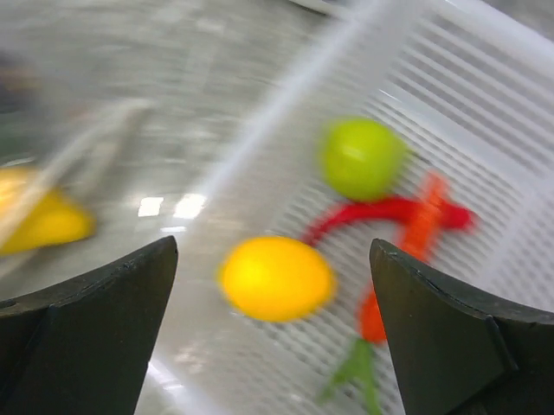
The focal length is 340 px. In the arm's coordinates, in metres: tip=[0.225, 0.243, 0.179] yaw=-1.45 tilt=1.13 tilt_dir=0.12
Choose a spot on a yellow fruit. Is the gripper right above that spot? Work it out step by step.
Yellow fruit: pixel (275, 278)
Spot straight below the gripper: (280, 266)
Gap right in the picture ≈ -0.003 m
Gap up in the picture ≈ -0.009 m
Picture right, in the arm's axes = (cos(yaw), sin(yaw)) = (cos(-1.45), sin(-1.45)) = (0.121, -0.993)
Picture up, in the arm's axes = (-sin(yaw), cos(yaw)) = (0.993, 0.121)
Move = gap right × picture right + gap up × picture up = -0.003 × (0.121, -0.993) + (-0.009) × (0.993, 0.121) = (-0.009, 0.002) m
Target = tip + move = (0.225, 0.243) + (-0.009, 0.002) = (0.216, 0.245) m
Length of the move = √((-0.009)² + 0.002²) = 0.009 m
Lined up (within 0.02 m)? 0.009 < 0.02, so yes
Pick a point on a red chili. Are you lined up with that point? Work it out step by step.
Red chili: pixel (393, 207)
Spot straight below the gripper: (280, 266)
Gap right in the picture ≈ 0.102 m
Gap up in the picture ≈ 0.056 m
Picture right, in the arm's axes = (cos(yaw), sin(yaw)) = (cos(-1.45), sin(-1.45)) = (0.121, -0.993)
Picture up, in the arm's axes = (-sin(yaw), cos(yaw)) = (0.993, 0.121)
Move = gap right × picture right + gap up × picture up = 0.102 × (0.121, -0.993) + 0.056 × (0.993, 0.121) = (0.068, -0.095) m
Target = tip + move = (0.225, 0.243) + (0.068, -0.095) = (0.293, 0.148) m
Length of the move = √(0.068² + (-0.095)²) = 0.117 m
Lined up (within 0.02 m)? 0.117 ≥ 0.02, so no
